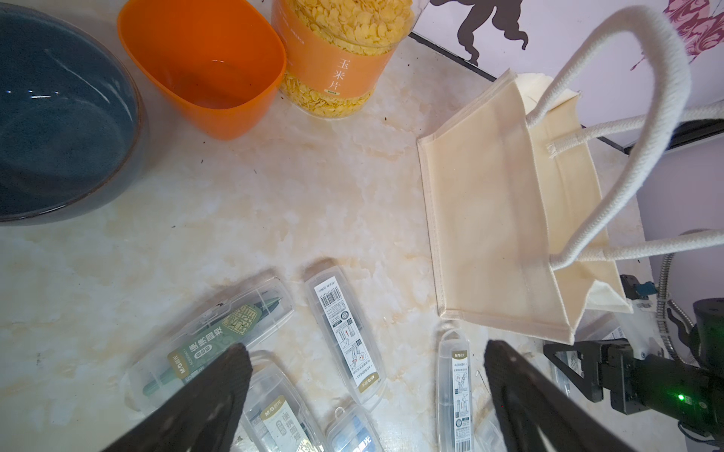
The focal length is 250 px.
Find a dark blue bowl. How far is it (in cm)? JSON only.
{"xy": [74, 123], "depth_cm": 21.8}
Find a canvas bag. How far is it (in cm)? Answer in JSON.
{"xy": [516, 208], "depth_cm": 24.6}
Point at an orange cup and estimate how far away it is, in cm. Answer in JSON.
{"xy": [207, 49], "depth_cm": 26.7}
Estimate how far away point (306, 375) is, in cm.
25.3
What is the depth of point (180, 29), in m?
0.23
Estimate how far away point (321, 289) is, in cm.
25.8
